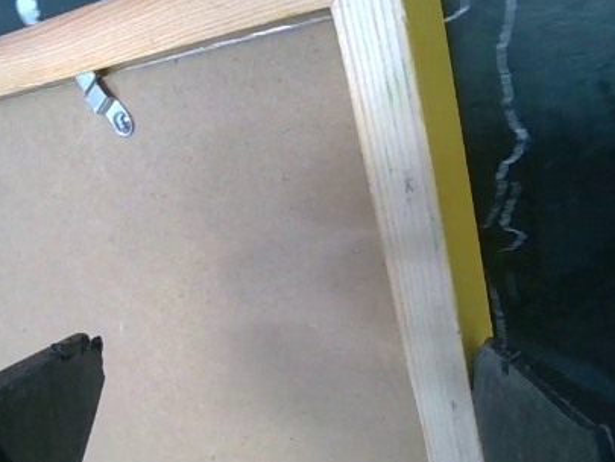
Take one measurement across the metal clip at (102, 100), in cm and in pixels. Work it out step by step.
True size ~ 2.1 cm
Edges: (80, 75), (130, 132)
Apparent size = sqrt((130 - 80)**2 + (132 - 75)**2) = 76 px
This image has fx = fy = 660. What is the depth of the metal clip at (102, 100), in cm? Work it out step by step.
Depth = focal length * true size / apparent size = 660 * 2.1 / 76 = 18.2 cm
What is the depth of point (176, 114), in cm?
17.5
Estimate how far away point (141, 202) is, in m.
0.197
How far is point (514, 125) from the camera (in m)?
0.140
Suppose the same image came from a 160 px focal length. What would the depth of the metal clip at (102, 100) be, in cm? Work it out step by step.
Depth = focal length * true size / apparent size = 160 * 2.1 / 76 = 4.4 cm
